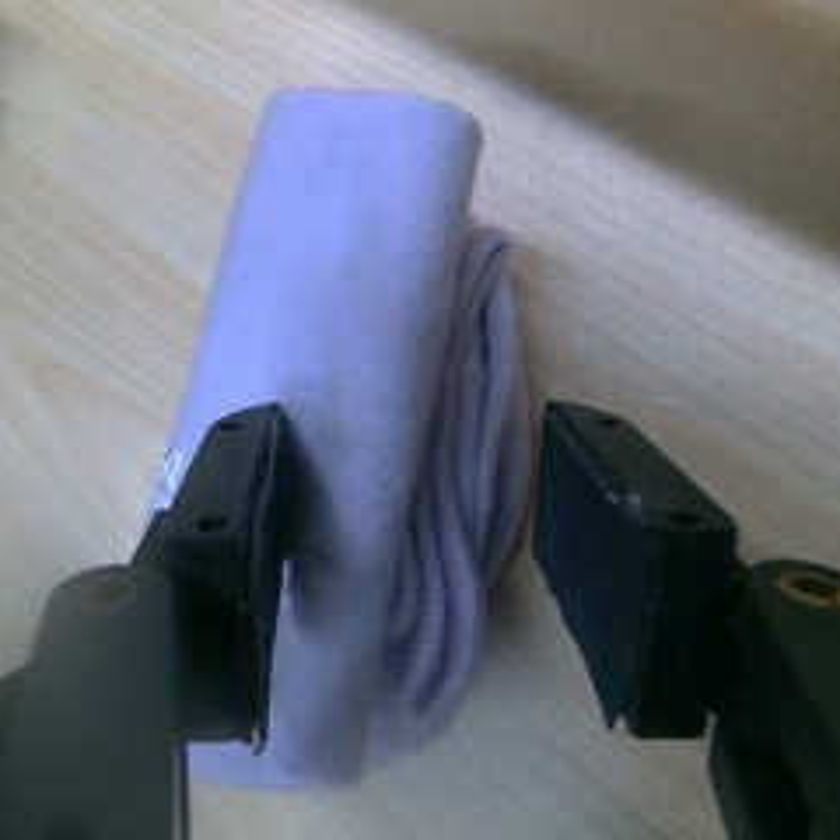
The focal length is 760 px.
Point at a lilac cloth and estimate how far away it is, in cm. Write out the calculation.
Pixel: (358, 330)
Edge pixels: (263, 786), (448, 107)
Size in the image = sqrt((448 - 263)**2 + (786 - 107)**2) = 704 px
True size ~ 8.7 cm
Distance = focal length * true size / size in the image = 760 * 8.7 / 704 = 9.4 cm
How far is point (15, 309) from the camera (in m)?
0.166
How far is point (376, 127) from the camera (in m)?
0.100
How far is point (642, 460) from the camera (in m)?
0.078
